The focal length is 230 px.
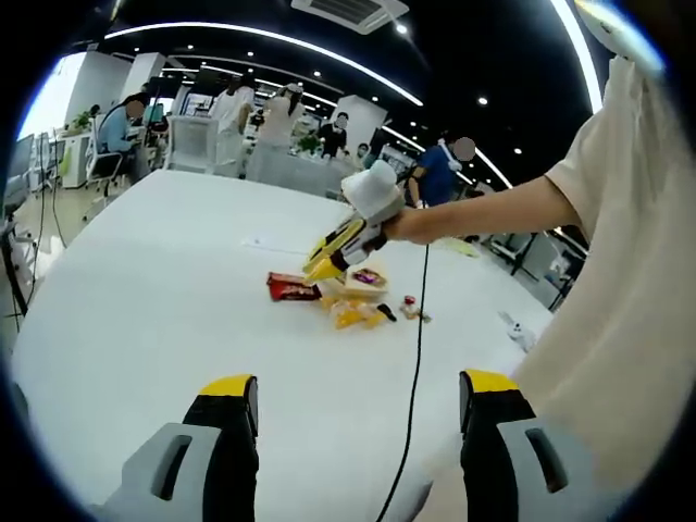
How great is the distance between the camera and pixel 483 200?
0.283 meters

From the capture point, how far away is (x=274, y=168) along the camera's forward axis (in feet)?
3.482

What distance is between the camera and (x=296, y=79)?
4.401m

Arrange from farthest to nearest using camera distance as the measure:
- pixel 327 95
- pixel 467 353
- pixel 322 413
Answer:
pixel 327 95 → pixel 467 353 → pixel 322 413

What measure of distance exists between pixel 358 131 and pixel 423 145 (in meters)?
1.775

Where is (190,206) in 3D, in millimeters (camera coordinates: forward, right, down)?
(531, -476, -180)

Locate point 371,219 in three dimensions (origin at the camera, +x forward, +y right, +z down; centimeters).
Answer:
(31.5, 2.4, -6.7)

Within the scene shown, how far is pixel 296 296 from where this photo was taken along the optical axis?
0.400 m

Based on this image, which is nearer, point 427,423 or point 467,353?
point 427,423

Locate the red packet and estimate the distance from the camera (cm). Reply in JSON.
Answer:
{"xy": [293, 286], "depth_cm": 41.1}

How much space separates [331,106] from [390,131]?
175.8cm

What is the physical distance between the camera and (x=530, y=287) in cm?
401.6

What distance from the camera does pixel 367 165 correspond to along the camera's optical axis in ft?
12.659

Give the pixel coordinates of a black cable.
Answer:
(418,367)

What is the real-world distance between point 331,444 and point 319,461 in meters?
0.028

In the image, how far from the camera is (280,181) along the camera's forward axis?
1111 millimetres

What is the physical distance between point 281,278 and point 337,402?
0.247 m

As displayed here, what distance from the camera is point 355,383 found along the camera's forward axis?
0.299 meters

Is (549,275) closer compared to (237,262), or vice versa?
(237,262)
